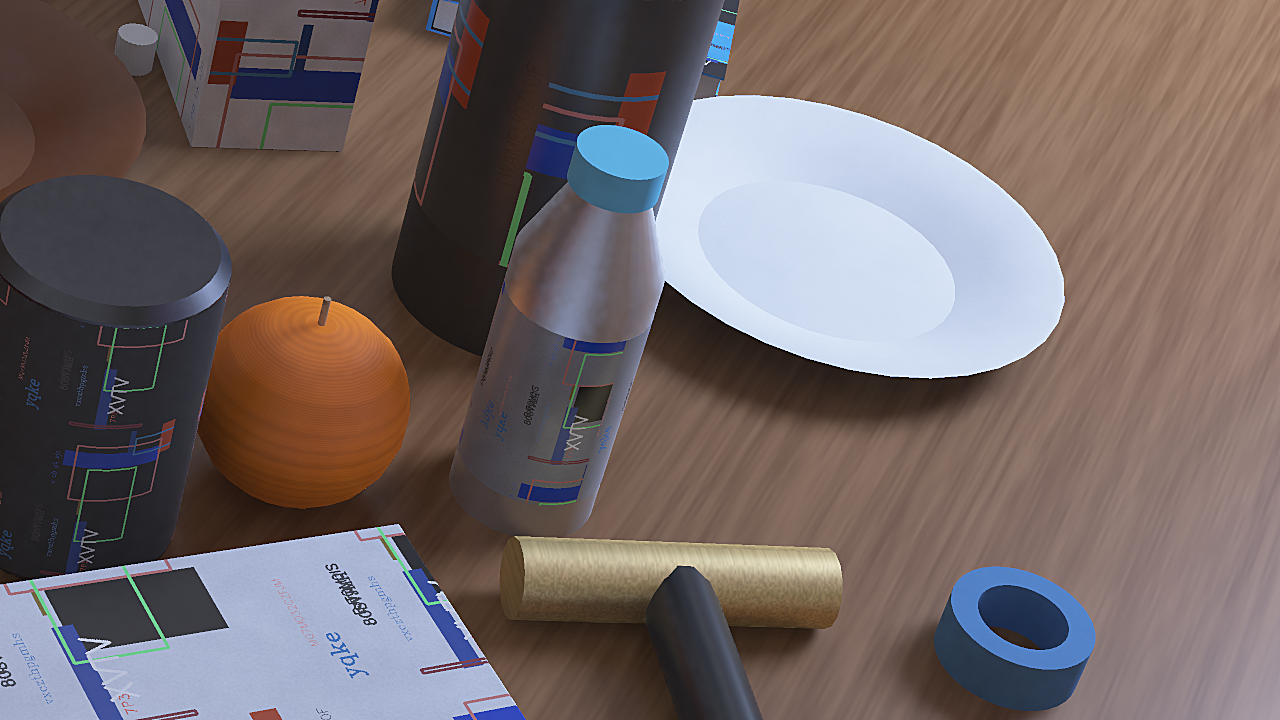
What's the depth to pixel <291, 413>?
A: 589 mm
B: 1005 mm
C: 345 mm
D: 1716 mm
B
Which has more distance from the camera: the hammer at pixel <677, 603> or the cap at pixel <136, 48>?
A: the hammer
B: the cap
B
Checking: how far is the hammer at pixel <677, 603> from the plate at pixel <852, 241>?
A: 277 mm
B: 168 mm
A
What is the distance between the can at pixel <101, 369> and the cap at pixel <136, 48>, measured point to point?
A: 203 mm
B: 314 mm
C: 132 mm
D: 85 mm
B
